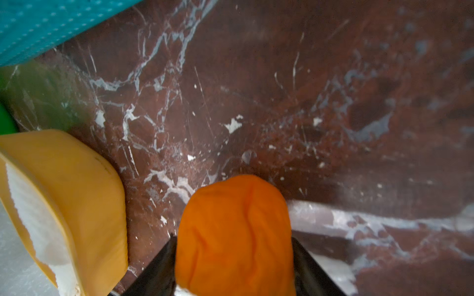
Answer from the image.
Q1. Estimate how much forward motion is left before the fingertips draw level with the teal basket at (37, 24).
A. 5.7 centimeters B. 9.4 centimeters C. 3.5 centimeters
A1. A

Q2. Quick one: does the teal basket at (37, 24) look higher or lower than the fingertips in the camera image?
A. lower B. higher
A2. B

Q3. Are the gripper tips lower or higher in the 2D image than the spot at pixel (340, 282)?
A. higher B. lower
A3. A

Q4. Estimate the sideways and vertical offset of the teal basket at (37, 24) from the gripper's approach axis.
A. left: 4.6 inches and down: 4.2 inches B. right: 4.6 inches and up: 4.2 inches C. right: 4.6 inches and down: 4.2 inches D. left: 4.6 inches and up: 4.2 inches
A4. D

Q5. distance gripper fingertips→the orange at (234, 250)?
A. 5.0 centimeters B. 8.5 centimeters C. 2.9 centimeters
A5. C

